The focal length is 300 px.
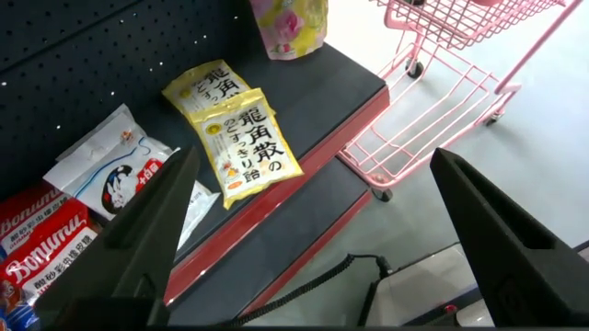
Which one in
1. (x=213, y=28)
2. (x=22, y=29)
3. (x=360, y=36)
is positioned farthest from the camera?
(x=360, y=36)

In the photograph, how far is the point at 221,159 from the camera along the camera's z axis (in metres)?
0.482

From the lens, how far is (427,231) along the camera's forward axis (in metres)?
0.943

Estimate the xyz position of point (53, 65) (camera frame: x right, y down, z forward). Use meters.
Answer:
(-0.341, -0.153, 0.431)

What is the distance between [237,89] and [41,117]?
0.304 metres

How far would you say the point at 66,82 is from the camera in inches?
17.92

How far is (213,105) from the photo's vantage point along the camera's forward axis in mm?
541

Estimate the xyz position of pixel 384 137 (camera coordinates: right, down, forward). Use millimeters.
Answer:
(314, -120, 1046)

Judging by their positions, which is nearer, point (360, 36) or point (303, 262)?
point (303, 262)

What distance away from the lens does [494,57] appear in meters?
1.257

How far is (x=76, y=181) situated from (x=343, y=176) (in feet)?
2.236

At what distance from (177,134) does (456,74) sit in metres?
1.091

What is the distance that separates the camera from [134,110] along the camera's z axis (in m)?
0.561

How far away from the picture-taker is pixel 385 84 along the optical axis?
581mm

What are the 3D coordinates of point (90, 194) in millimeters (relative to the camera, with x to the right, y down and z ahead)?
(-291, 31, 436)

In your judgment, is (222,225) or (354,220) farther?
(354,220)

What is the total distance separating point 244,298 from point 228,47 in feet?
1.994

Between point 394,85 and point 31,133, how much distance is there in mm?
1063

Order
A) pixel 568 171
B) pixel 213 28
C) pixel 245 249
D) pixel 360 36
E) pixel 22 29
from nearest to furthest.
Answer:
pixel 22 29, pixel 213 28, pixel 245 249, pixel 568 171, pixel 360 36

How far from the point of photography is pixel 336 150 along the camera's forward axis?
563 mm

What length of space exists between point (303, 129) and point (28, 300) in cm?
46.1

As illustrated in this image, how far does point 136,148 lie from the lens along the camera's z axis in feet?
1.535

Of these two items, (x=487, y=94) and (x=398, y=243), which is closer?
(x=398, y=243)
